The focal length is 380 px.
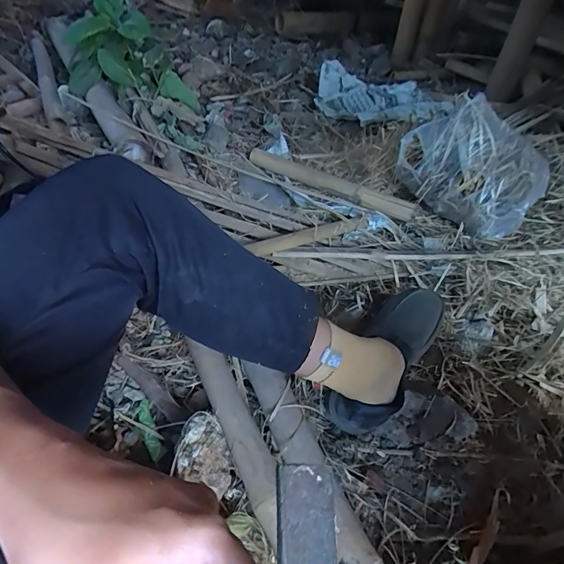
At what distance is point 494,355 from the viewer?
0.67 m

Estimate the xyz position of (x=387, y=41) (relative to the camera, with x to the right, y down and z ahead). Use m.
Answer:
(0.489, -1.116, 1.772)

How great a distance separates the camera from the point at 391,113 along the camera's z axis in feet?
3.98

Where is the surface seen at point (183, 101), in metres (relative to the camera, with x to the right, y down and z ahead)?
(-0.270, -0.496, 1.050)

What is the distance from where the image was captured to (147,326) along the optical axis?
25.78 inches

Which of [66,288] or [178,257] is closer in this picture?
[66,288]

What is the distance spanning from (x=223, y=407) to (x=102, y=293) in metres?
0.27

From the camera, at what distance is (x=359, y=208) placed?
2.877ft

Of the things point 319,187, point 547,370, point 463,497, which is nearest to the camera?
point 463,497

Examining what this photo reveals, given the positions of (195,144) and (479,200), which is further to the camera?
(195,144)

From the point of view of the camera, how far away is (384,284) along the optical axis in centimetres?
75.4

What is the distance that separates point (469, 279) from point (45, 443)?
0.71m

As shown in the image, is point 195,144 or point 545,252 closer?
point 545,252

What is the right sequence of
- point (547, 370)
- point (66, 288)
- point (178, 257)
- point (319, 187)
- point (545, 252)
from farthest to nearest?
point (319, 187)
point (545, 252)
point (547, 370)
point (178, 257)
point (66, 288)

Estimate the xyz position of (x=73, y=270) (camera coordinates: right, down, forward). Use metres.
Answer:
(-0.173, -0.010, 0.316)

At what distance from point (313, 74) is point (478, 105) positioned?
2.781ft

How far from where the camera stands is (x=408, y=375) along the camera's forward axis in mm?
638

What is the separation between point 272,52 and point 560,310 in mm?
1450

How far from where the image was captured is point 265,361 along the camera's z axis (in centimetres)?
49.0

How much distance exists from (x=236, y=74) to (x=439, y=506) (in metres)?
1.41

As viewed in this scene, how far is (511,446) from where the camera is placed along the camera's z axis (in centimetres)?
57.4

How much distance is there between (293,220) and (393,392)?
1.341 ft

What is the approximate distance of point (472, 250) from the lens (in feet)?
2.51
